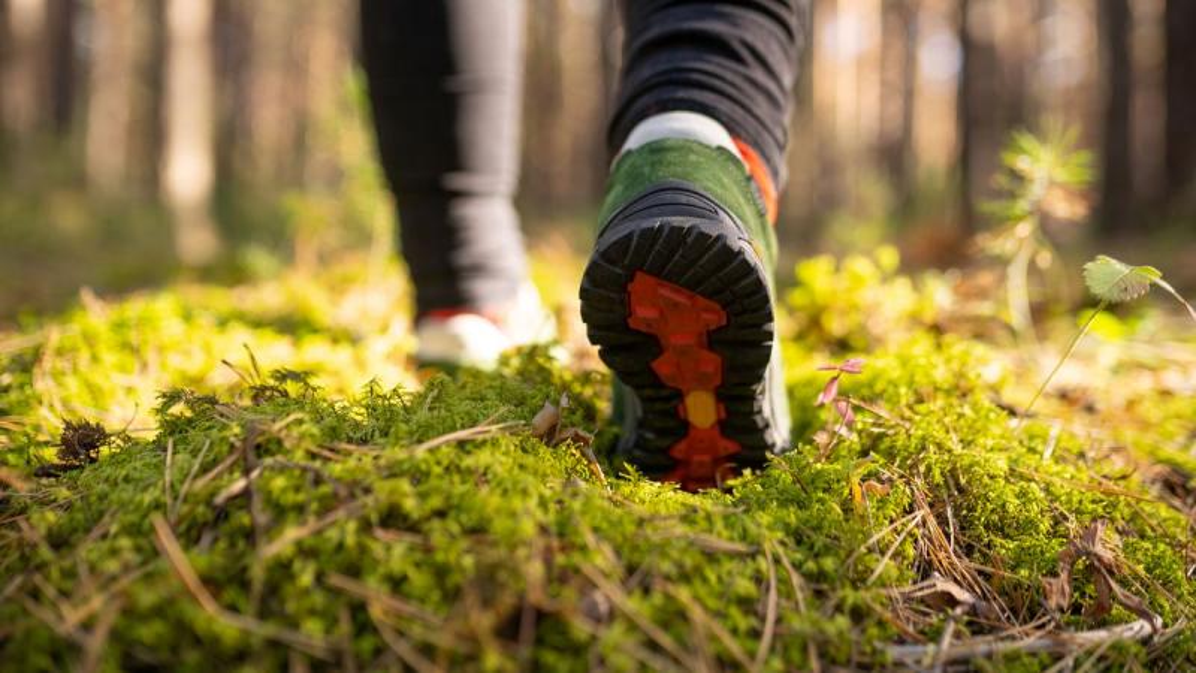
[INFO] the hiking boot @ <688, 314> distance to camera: 38.2 cm
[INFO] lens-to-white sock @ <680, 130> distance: 44.3 cm
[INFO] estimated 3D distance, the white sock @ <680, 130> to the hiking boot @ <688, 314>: 10.5 cm
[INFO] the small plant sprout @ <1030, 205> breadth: 5.9 cm
